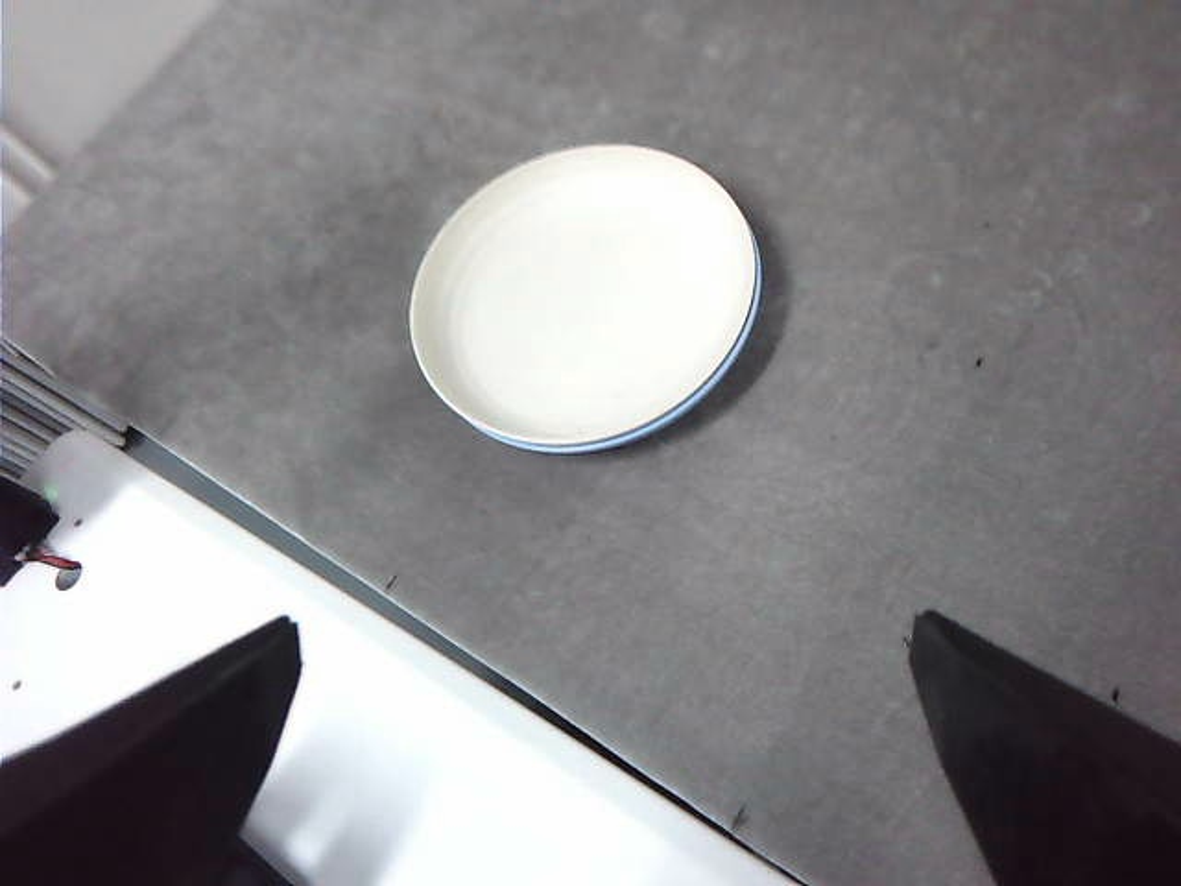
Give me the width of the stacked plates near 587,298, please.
201 millimeters.

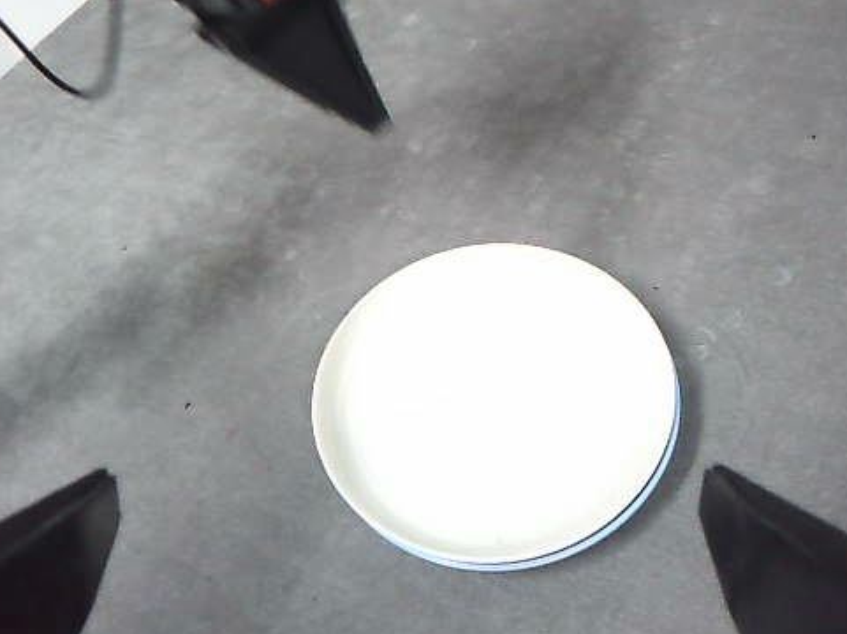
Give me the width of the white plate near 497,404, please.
201 millimeters.

